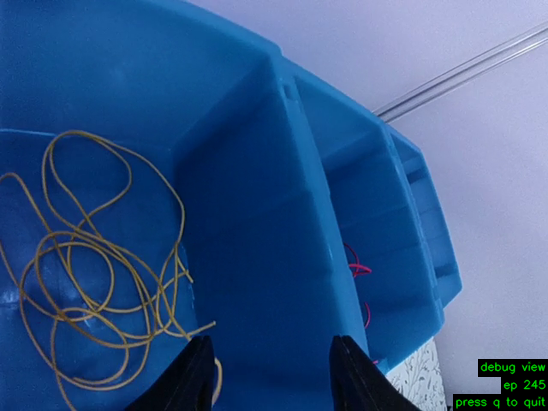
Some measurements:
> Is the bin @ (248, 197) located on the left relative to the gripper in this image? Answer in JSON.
{"estimate": true}
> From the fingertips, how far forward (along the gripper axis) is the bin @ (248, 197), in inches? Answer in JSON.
{"estimate_in": 3.1}
